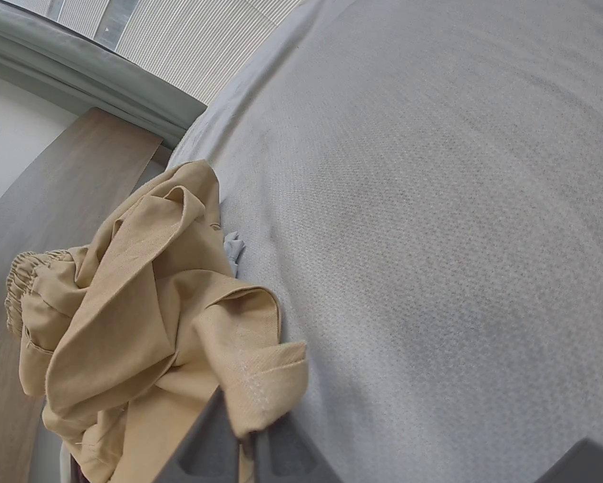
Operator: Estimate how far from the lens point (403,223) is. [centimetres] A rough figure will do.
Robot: 9 cm
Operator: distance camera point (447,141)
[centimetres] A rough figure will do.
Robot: 9 cm
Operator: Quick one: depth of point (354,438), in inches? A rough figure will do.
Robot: 3 in
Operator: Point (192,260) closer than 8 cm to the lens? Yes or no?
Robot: No
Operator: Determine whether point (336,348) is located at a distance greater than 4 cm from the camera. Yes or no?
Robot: Yes
